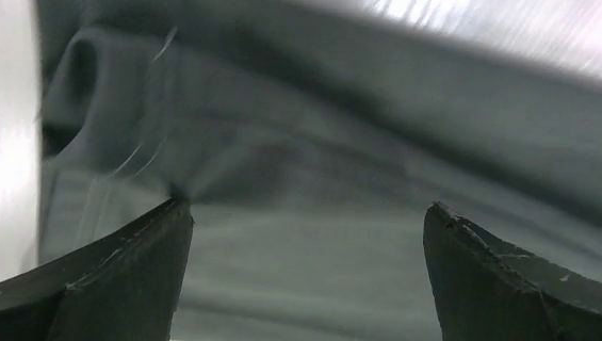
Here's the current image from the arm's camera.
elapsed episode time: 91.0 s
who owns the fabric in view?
I can't tell who owns it from the photo.
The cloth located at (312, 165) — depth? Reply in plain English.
The cloth located at (312, 165) sits about 7.2 inches away.
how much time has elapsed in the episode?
The elapsed episode time is 91.0 s.
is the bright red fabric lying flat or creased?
It's creased, but dark grey-green, not red
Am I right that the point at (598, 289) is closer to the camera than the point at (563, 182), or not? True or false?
True.
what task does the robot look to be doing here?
Probably handling or folding fabric
